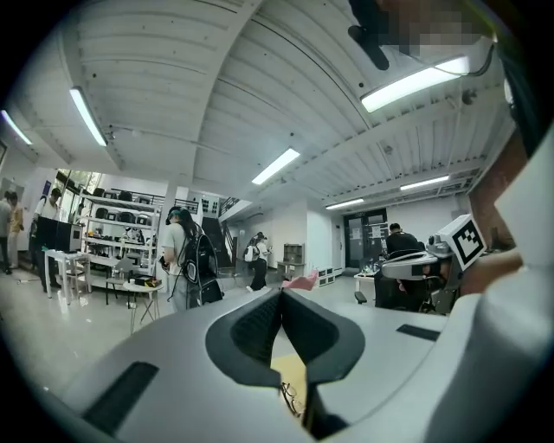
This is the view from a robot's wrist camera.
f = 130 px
The point at (x=267, y=105) is how far from the point at (x=312, y=159) (m)? 1.36
How far does the point at (x=396, y=200) sit from the point at (x=351, y=269) (m)? 3.11
Between the point at (x=241, y=129) and the point at (x=312, y=159), which is further from where the shot was taken? point at (x=312, y=159)
Does the point at (x=396, y=200) appear closer to the camera than the point at (x=372, y=146) in this picture? True or false? false
How far from the camera would you say the point at (x=351, y=269) is (m)? 4.77
